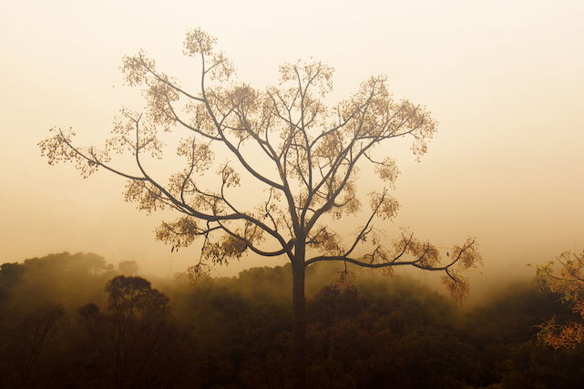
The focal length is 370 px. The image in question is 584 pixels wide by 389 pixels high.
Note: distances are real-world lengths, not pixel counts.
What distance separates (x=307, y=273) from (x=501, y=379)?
23.9 metres

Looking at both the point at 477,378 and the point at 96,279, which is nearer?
the point at 477,378

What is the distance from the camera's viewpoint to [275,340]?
30626mm

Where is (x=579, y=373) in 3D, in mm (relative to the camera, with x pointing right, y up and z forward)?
(16977, -10584, 21372)

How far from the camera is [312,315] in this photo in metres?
35.6

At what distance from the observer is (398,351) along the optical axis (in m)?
25.4

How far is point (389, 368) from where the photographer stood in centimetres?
1967

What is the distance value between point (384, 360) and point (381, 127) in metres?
16.1

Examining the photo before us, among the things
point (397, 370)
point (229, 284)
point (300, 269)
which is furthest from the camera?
point (229, 284)

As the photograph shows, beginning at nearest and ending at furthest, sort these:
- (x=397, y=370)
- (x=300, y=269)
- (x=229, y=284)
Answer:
1. (x=300, y=269)
2. (x=397, y=370)
3. (x=229, y=284)

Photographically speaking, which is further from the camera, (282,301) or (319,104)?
(282,301)

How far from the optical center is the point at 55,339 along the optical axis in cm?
2279

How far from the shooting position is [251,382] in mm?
13915

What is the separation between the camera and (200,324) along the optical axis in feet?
124

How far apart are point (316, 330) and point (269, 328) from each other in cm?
654

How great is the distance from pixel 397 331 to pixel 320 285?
41.7 ft

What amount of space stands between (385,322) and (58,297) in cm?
2910

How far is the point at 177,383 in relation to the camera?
15608 millimetres

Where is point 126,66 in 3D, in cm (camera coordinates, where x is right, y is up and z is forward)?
(-547, 421, 1234)

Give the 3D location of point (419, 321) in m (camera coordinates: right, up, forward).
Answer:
(12.73, -12.64, 36.48)

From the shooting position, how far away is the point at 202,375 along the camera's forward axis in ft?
72.3

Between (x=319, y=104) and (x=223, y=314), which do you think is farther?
(x=223, y=314)

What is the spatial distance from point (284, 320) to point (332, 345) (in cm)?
1016
